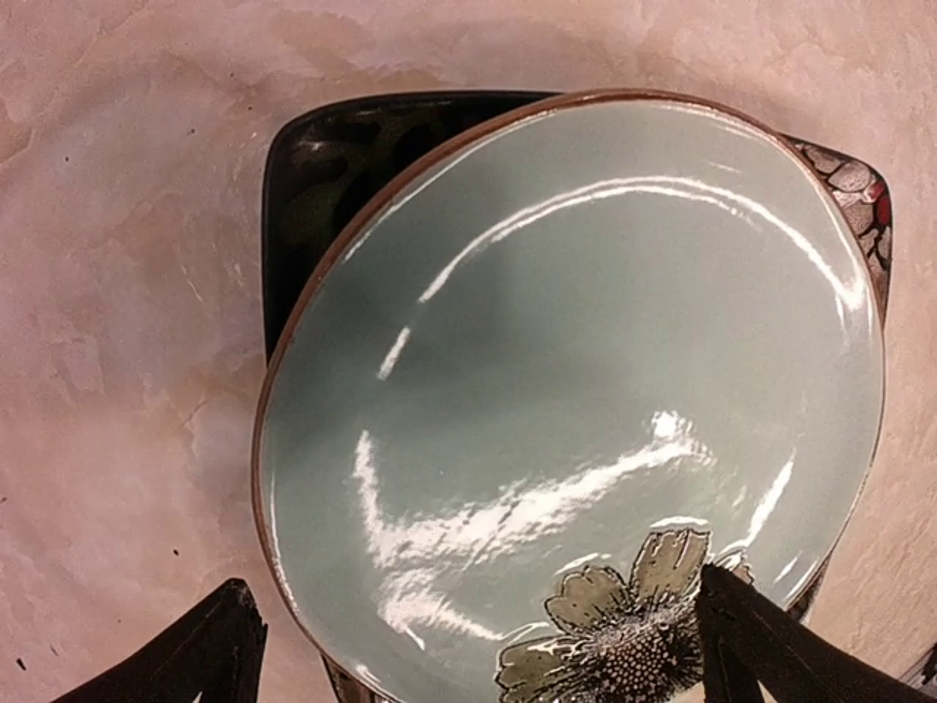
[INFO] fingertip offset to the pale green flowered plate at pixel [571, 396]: Right by 24 mm, then up by 21 mm, then forward by 47 mm.
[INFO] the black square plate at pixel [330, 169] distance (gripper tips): 94 mm.
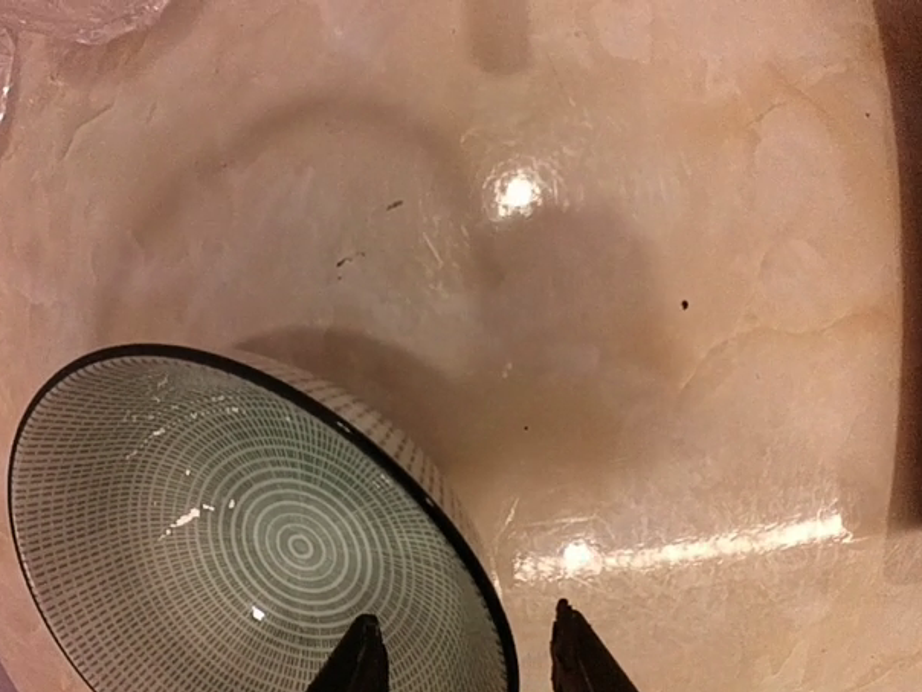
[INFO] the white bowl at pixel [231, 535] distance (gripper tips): 74 mm.
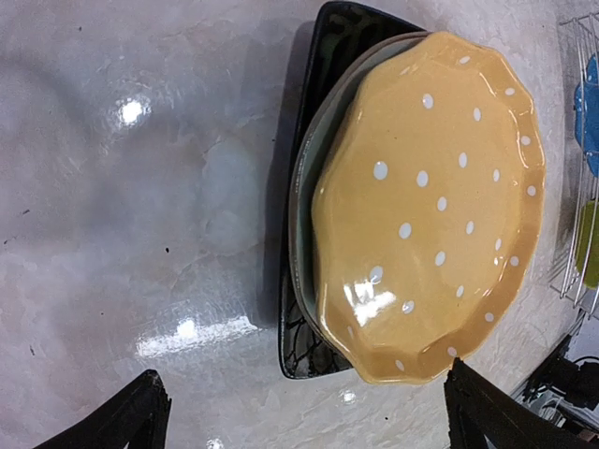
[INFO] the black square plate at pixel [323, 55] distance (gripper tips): 125 mm.
